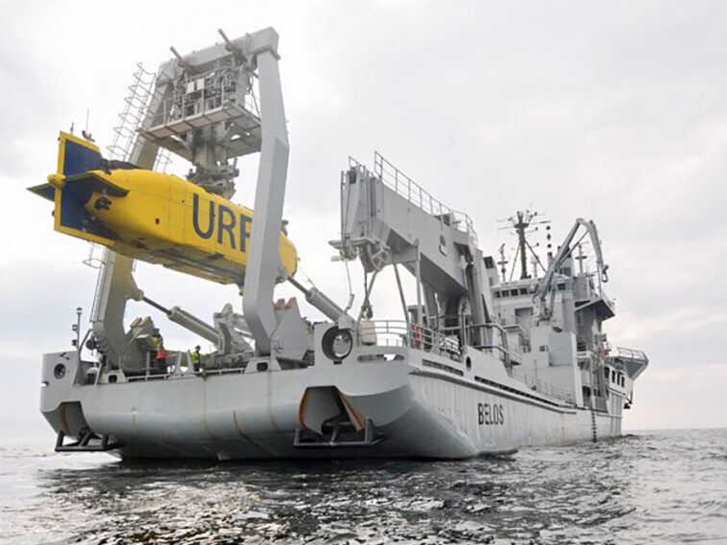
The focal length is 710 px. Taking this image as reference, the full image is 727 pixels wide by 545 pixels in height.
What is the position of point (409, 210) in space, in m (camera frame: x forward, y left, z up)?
(17.35, -1.12, 1.51)

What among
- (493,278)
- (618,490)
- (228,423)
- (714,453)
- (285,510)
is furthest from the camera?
(493,278)

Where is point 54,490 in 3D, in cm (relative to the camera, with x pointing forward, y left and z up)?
(1095, 475, -335)

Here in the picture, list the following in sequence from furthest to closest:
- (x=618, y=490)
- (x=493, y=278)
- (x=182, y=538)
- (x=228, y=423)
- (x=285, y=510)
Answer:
(x=493, y=278) > (x=228, y=423) > (x=618, y=490) > (x=285, y=510) > (x=182, y=538)

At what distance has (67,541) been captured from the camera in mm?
6471

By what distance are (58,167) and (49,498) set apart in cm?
731

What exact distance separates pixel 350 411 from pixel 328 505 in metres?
5.01

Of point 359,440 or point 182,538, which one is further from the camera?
point 359,440

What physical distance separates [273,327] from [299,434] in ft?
7.53

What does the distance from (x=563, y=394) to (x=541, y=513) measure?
21.0 metres

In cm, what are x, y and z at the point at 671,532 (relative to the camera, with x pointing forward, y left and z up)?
(686, -296, -249)

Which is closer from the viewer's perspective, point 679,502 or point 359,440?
point 679,502

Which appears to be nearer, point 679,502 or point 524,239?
point 679,502

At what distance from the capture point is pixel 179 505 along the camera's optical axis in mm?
8578

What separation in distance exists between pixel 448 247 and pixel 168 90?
327 inches

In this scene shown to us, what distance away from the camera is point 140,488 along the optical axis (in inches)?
420

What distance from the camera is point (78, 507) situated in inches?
345

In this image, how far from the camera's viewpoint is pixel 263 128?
15508 mm

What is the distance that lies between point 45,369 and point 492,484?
10.9m

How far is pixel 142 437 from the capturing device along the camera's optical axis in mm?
14953

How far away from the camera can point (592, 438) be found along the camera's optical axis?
3047 centimetres

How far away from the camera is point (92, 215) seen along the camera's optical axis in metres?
14.7

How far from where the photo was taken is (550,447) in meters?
22.1
